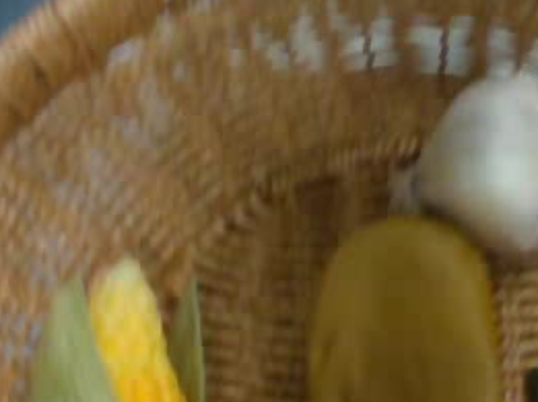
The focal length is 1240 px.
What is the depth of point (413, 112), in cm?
36.2
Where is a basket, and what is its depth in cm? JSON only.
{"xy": [213, 106], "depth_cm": 35.5}
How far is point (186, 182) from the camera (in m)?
0.362
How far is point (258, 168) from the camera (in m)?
0.365
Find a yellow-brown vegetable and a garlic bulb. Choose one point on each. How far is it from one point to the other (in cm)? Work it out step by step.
Yellow-brown vegetable: pixel (405, 349), depth ≈ 29.3 cm
Garlic bulb: pixel (479, 174), depth ≈ 31.2 cm
Gap across the image ≈ 4.6 cm
Depth gap = 31.2 − 29.3 = 1.9 cm
Straight-line distance = √(gap across the image² + depth gap²) = √(4.6² + 1.9²) = 5.0 cm
